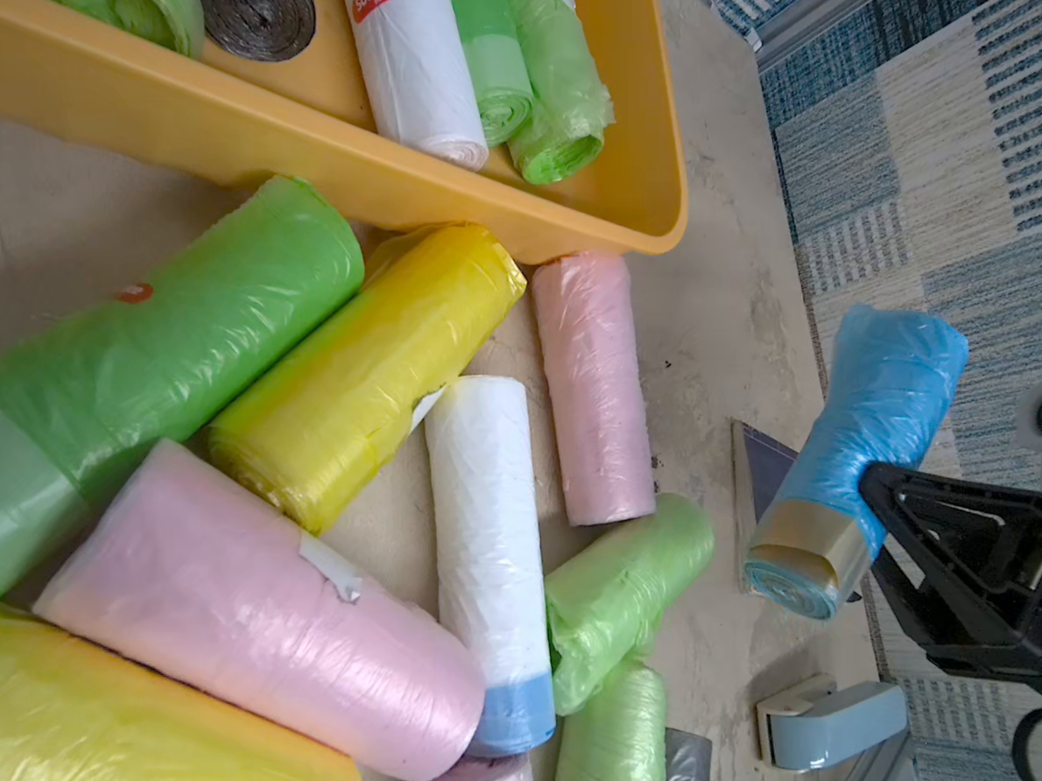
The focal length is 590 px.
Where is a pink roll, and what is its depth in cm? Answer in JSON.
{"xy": [197, 583], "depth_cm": 15.2}
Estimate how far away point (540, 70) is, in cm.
28.9
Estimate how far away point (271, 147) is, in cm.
17.8
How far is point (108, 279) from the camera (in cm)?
18.9
